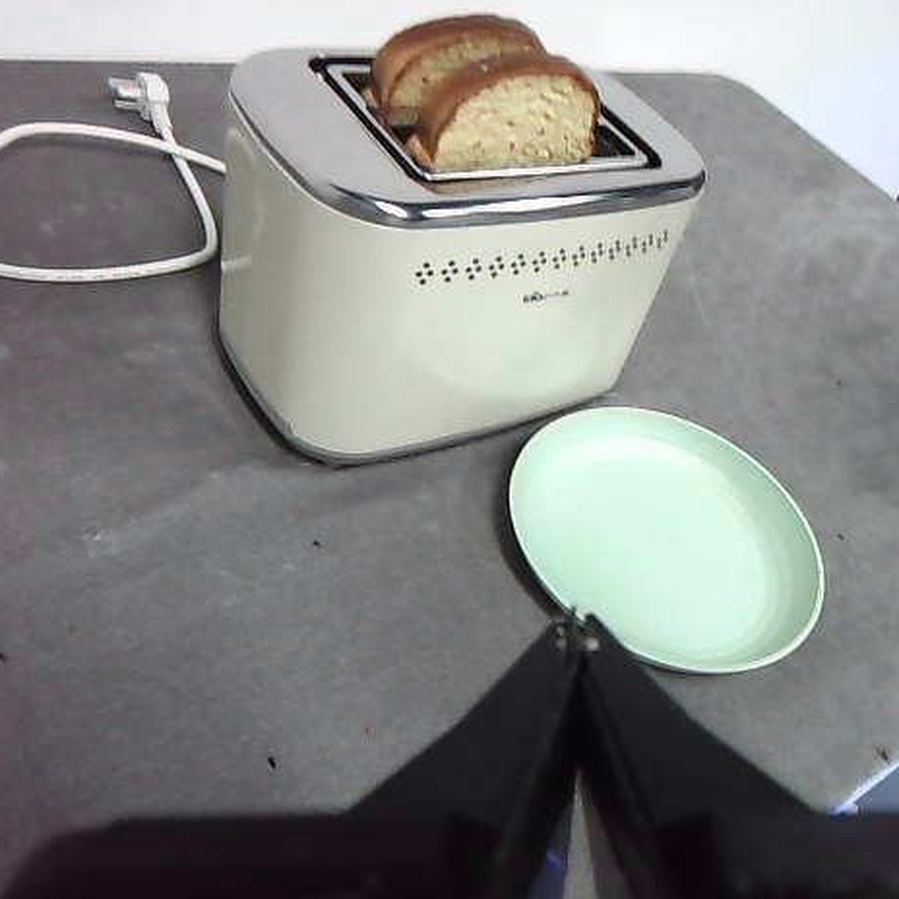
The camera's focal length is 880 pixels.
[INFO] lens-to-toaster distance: 426 millimeters.
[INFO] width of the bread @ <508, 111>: 50 millimeters.
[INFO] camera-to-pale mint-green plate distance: 544 millimeters.
